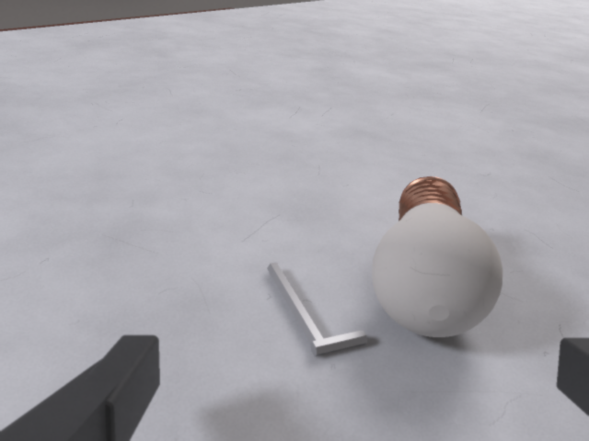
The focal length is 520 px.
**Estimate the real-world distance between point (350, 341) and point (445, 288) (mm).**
Approx. 37 millimeters

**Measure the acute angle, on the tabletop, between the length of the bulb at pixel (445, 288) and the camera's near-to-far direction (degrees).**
Approx. 7°

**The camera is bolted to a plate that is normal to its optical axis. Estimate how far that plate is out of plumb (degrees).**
Approx. 31°

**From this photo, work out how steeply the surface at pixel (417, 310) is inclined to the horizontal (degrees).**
Approx. 87°

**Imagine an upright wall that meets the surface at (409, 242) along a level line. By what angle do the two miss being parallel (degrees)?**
Approx. 47°

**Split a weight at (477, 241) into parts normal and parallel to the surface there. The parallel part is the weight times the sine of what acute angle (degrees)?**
Approx. 29°

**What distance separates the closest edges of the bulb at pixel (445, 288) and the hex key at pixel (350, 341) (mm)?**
Approx. 10 millimeters

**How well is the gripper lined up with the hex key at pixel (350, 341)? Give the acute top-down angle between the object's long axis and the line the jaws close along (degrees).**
Approx. 68°

